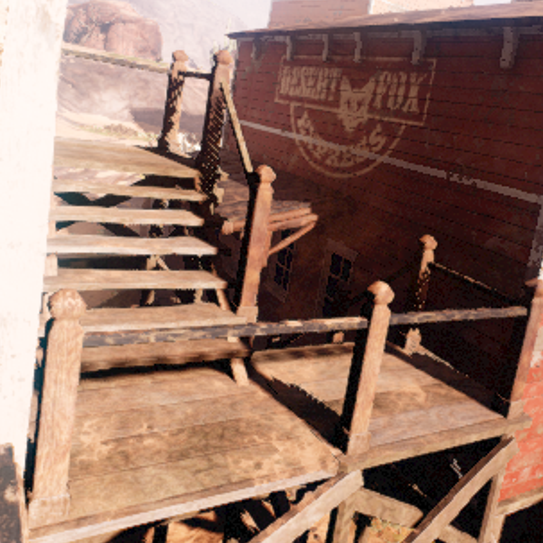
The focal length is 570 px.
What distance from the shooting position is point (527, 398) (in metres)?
7.30

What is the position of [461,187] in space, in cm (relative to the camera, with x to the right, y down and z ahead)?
(266, -119, 765)

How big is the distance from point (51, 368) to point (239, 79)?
1249 cm

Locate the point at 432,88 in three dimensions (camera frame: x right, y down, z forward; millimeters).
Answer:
(2427, -2756, 8116)

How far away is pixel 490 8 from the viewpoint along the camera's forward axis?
28.3 ft

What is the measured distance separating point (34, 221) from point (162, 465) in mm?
2120

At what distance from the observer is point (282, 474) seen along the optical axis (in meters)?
3.74

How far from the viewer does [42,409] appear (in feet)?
9.76

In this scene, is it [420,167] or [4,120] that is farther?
[420,167]

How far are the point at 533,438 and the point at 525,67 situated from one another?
4850 mm

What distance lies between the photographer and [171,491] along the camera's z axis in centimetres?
348

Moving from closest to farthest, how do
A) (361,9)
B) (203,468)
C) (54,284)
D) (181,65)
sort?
(203,468) < (54,284) < (181,65) < (361,9)

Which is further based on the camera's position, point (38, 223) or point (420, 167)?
point (420, 167)

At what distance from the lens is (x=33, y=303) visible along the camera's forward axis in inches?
84.1

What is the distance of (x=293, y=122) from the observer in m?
11.8

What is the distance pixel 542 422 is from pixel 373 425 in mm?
4341

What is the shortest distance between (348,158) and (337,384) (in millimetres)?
5913

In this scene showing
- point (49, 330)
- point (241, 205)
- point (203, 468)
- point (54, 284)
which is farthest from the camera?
point (241, 205)

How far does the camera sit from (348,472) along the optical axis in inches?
155

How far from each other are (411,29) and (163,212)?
521 centimetres

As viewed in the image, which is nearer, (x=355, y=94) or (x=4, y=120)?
(x=4, y=120)

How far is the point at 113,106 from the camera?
45.1 metres

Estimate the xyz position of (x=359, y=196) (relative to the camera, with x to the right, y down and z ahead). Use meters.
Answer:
(1.55, -1.34, 9.76)
